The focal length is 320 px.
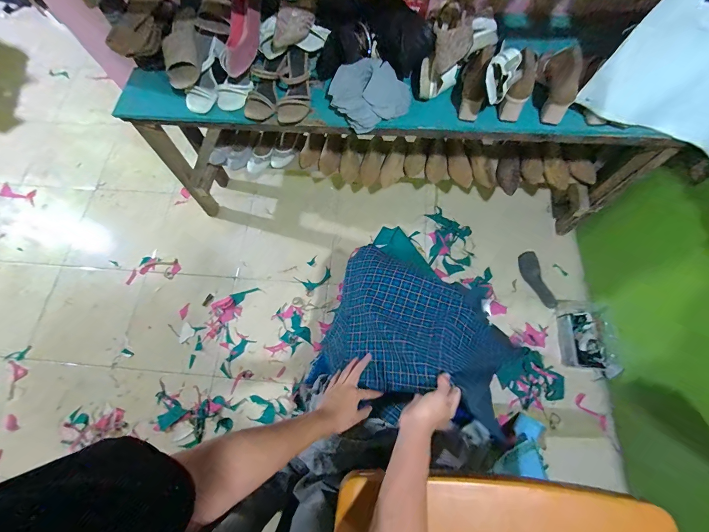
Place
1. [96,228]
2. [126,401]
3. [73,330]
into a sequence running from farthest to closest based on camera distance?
[96,228]
[73,330]
[126,401]

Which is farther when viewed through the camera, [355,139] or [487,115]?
[355,139]

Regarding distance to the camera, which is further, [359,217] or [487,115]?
[359,217]

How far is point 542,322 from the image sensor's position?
1.213m

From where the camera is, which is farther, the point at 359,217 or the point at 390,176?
the point at 359,217

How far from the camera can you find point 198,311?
129.3 cm

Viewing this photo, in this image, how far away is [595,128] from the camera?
77.5 cm

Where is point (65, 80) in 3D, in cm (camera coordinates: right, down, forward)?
(-162.8, -104.4, 178.2)

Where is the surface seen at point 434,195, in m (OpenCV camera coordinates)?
(0.372, -0.328, 1.474)

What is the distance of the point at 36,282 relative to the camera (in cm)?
133.8

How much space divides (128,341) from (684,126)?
6.082 ft

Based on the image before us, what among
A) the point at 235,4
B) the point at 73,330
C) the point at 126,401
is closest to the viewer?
the point at 235,4

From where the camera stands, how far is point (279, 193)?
1477mm

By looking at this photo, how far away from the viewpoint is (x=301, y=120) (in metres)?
0.836

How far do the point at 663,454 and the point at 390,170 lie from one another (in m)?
1.239

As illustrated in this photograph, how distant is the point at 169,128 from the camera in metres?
0.976

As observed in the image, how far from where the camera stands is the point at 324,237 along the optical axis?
150.9 centimetres

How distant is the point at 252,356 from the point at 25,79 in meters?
2.007

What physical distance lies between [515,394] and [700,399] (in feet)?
1.562

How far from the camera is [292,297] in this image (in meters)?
1.307

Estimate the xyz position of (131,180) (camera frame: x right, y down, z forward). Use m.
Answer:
(-1.098, -0.421, 1.552)

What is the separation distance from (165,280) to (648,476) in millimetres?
1835

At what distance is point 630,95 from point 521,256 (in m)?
0.657
